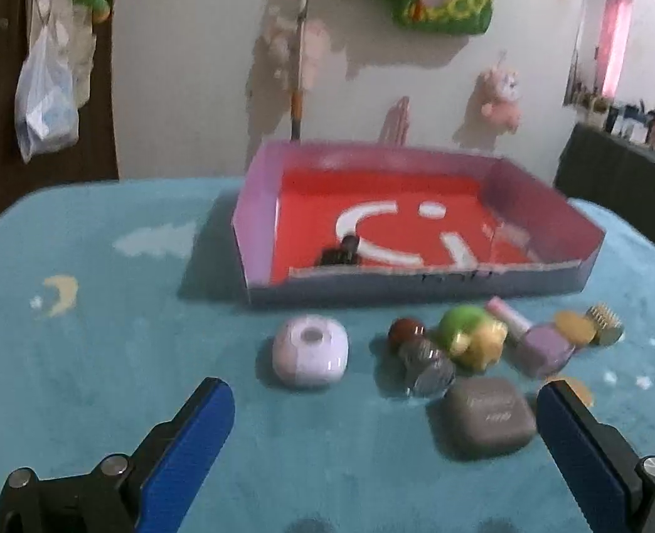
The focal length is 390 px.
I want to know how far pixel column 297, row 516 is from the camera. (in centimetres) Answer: About 15.6 centimetres
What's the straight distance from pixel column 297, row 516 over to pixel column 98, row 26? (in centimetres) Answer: About 140.1 centimetres
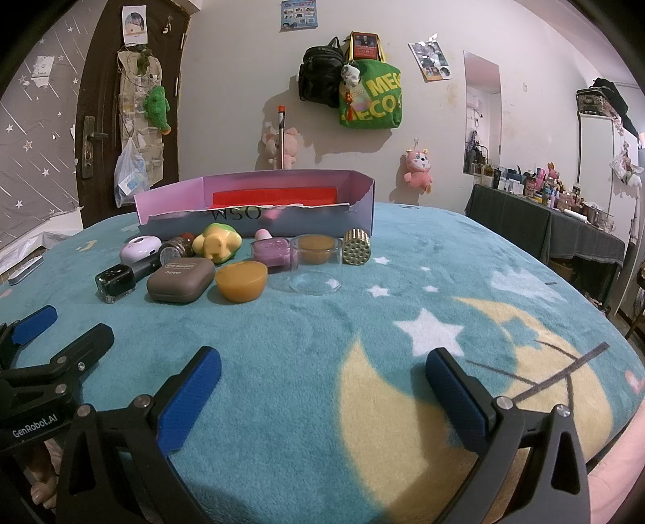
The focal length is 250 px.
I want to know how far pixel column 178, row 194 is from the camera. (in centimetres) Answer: About 36.2 centimetres
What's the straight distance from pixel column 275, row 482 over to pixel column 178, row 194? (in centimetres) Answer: About 44.1 centimetres
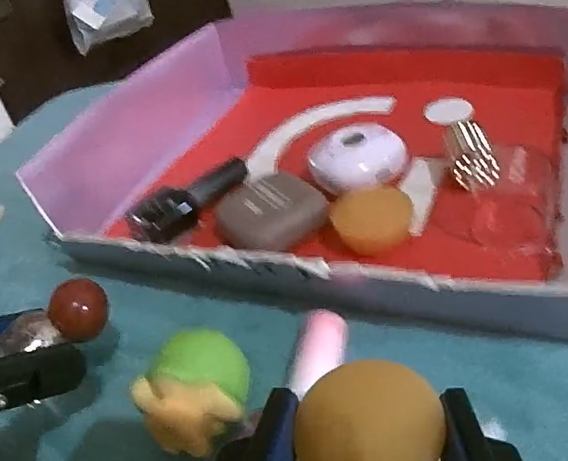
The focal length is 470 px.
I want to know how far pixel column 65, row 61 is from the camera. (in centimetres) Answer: About 92.4 centimetres
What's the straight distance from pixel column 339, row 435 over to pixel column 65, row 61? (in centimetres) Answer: About 105.5 centimetres
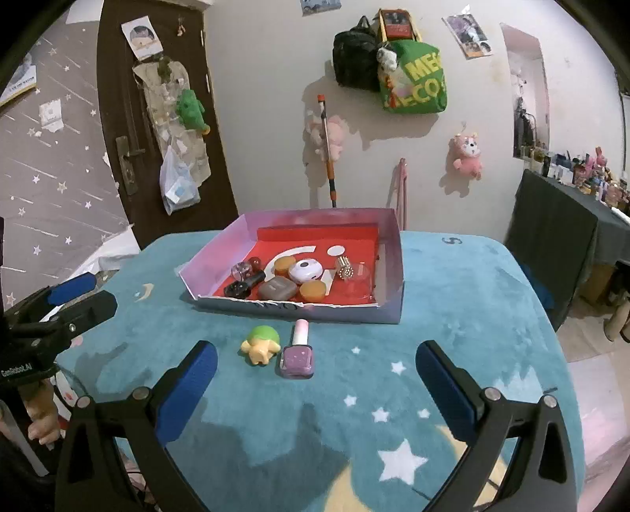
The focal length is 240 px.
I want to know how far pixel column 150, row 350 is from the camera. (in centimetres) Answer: About 29.2 centimetres
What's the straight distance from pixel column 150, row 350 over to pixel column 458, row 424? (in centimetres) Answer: About 38.6 centimetres
